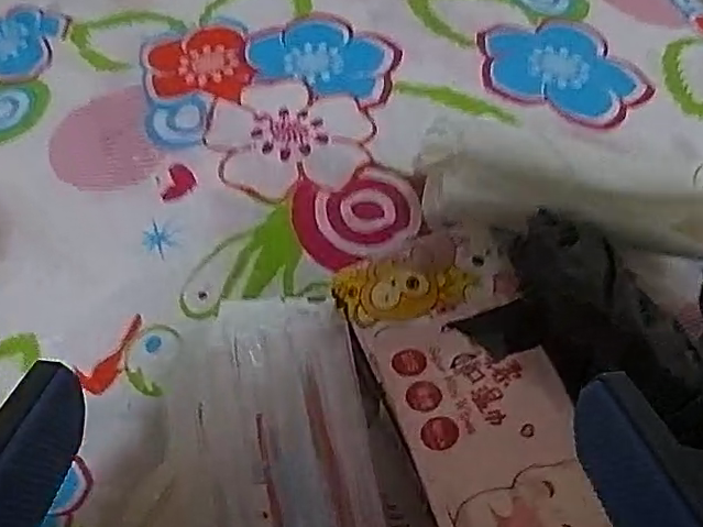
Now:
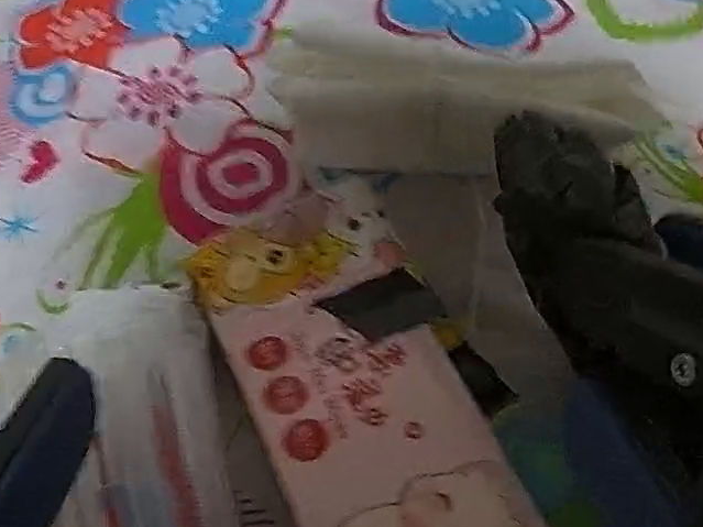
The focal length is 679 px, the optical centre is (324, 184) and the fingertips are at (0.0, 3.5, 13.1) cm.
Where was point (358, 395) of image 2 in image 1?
[483, 400]
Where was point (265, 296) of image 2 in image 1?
[403, 315]
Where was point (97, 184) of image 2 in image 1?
[234, 208]
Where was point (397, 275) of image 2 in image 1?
[516, 305]
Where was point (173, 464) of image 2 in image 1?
[323, 447]
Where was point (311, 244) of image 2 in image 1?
[442, 275]
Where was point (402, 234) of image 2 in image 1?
[517, 271]
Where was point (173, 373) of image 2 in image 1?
[323, 374]
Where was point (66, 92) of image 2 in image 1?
[200, 122]
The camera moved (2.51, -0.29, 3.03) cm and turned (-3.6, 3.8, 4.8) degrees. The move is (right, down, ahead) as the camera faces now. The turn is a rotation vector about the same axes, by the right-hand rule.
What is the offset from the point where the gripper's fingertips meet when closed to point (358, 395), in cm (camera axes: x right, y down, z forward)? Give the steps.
Match in image 1: (483, 400)
Lens distortion: too large to triangulate
Depth by eye: about 12.6 cm
Right of the camera: about 0.6 cm
Down from the camera: about 4.1 cm
From the fingertips = (right, down, depth) - fingertips = (0.6, 4.1, 12.6) - (0.0, 3.5, 13.1) = (0.6, 0.6, -0.5) cm
Between the fingers? yes
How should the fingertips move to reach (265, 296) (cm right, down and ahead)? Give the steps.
Match in image 1: (403, 315)
Lens distortion: small
With the camera's turn undone = (403, 315) rotated by (3.6, -3.8, -4.8) degrees = (366, 266)
Disparity in x = 366 - 265 = 101 px
Pixels from centre = 366 - 324 = 42 px
Depth = (focal length * move right - pixels from centre * move ahead) / disparity = (679 * 2.51 - 42 * 3.03) / 101 = (1704.29 - 127.26) / 101 = 1577.03 / 101 = 15.6 cm
Right of the camera = (x - centre x) * depth / focal length = (265 - 324) * 15.6 / 679 = -1.4 cm
Down from the camera = (y - centre y) * depth / focal length = (296 - 184) * 15.6 / 679 = 2.6 cm
From the fingertips = (right, down, depth) - fingertips = (-1.4, 2.6, 15.6) - (0.0, 3.5, 13.1) = (-1.4, -0.9, 2.5) cm
Between the fingers? no
